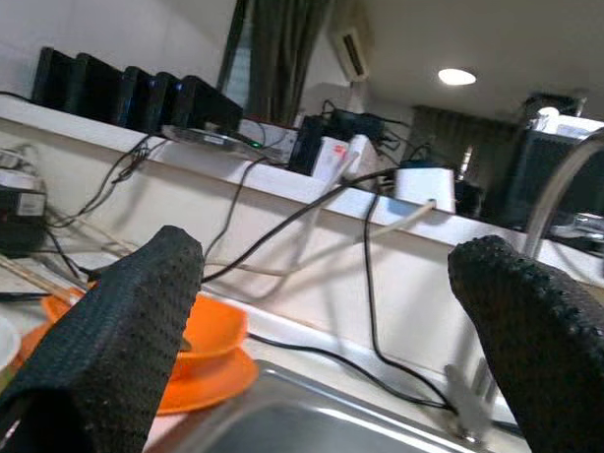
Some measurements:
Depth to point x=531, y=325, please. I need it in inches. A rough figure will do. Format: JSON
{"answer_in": 3}
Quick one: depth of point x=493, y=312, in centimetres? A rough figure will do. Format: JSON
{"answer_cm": 8}
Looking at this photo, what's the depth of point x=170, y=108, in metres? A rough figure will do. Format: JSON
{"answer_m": 0.67}
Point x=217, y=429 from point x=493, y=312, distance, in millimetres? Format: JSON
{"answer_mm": 331}
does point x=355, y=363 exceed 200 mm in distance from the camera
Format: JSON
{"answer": true}
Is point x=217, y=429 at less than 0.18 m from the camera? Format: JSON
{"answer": false}
